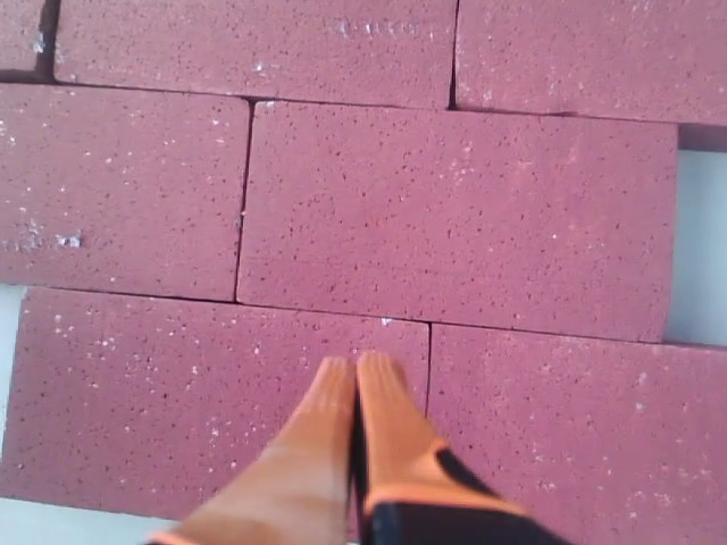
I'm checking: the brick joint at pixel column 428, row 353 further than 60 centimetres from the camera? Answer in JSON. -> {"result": false}
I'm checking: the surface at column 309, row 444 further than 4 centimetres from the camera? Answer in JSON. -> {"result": true}
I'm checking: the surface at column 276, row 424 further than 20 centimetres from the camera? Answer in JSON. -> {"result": true}
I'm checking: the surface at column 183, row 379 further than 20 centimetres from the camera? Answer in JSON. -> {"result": true}
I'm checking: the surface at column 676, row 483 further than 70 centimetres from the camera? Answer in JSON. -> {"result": false}
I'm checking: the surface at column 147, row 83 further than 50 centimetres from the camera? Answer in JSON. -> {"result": false}
